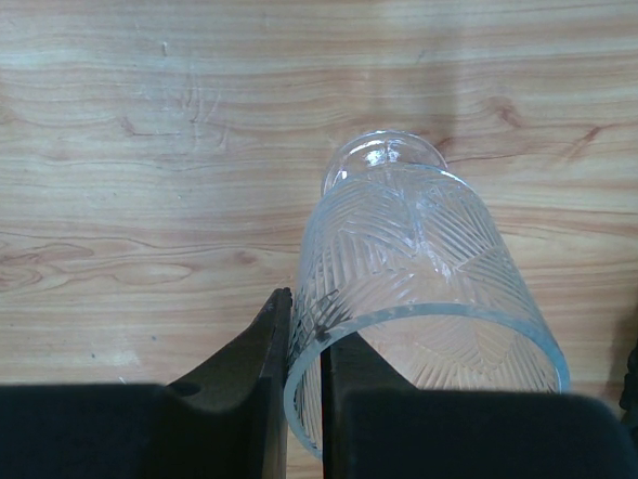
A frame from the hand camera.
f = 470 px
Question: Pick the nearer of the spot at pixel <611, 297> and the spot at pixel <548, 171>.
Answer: The spot at pixel <548, 171>, I think.

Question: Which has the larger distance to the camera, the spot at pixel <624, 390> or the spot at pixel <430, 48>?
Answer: The spot at pixel <624, 390>, by depth.

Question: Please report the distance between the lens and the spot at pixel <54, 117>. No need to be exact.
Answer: It's roughly 201 mm from the lens.

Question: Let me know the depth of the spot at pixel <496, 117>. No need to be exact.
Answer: It's about 192 mm away.

